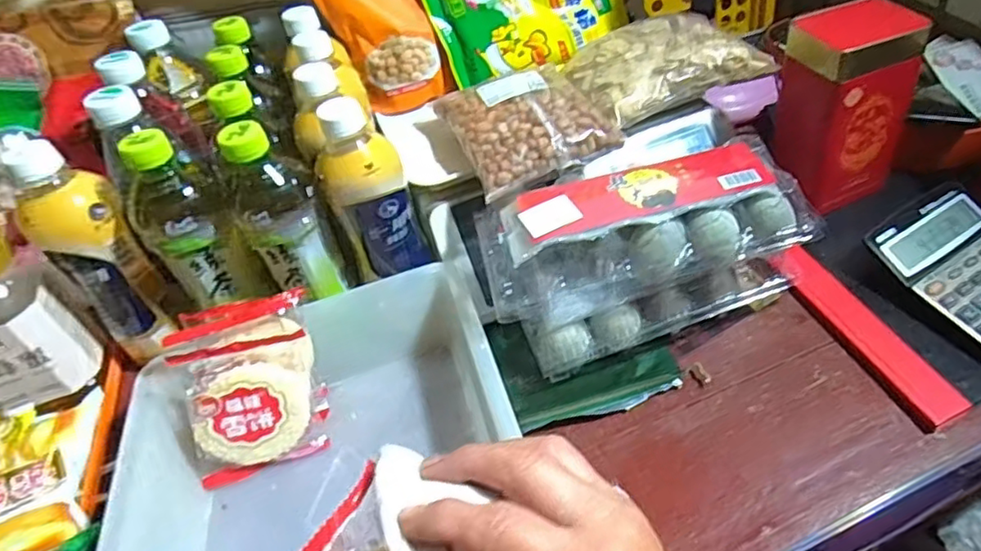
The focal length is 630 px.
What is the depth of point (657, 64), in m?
0.629
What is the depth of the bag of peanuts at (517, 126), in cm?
56.3
